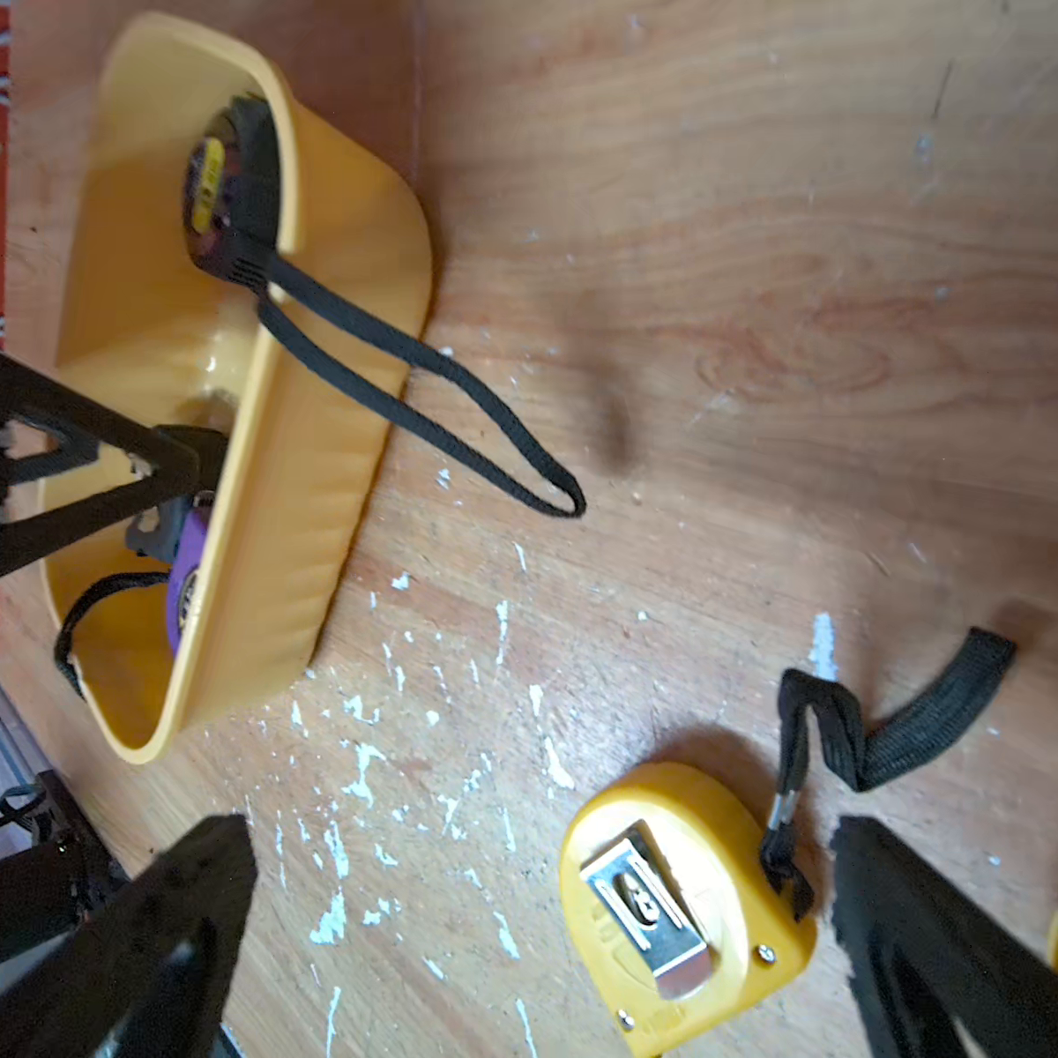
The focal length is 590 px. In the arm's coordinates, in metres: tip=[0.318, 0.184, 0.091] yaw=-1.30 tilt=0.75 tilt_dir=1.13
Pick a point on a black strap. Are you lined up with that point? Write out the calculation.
Black strap: pixel (864, 758)
Where the gripper would land if it went straight down: (724, 718)
Offset right in the image ≈ 0.035 m
Offset up in the image ≈ -0.001 m
Image right, in the arm's axes = (cos(yaw), sin(yaw)) = (cos(-1.30), sin(-1.30)) = (0.267, -0.964)
Image up, in the arm's axes = (-sin(yaw), cos(yaw)) = (0.964, 0.267)
Move = offset right × image right + offset up × image up = 0.035 × (0.267, -0.964) + (-0.001) × (0.964, 0.267) = (0.008, -0.034) m
Target = tip + move = (0.318, 0.184) + (0.008, -0.034) = (0.326, 0.150) m
Length of the move = √(0.008² + (-0.034)²) = 0.035 m
Lined up (within 0.02 m)? 0.035 ≥ 0.02, so no
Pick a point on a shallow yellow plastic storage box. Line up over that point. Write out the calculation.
Shallow yellow plastic storage box: pixel (165, 350)
Where the gripper would land if it went straight down: (724, 718)
Offset right in the image ≈ -0.269 m
Offset up in the image ≈ 0.126 m
Image right, in the arm's axes = (cos(yaw), sin(yaw)) = (cos(-1.30), sin(-1.30)) = (0.267, -0.964)
Image up, in the arm's axes = (-sin(yaw), cos(yaw)) = (0.964, 0.267)
Move = offset right × image right + offset up × image up = -0.269 × (0.267, -0.964) + 0.126 × (0.964, 0.267) = (0.050, 0.293) m
Target = tip + move = (0.318, 0.184) + (0.050, 0.293) = (0.368, 0.477) m
Length of the move = √(0.050² + 0.293²) = 0.297 m
Lined up before the move (within 0.02 m)? 0.297 ≥ 0.02, so no
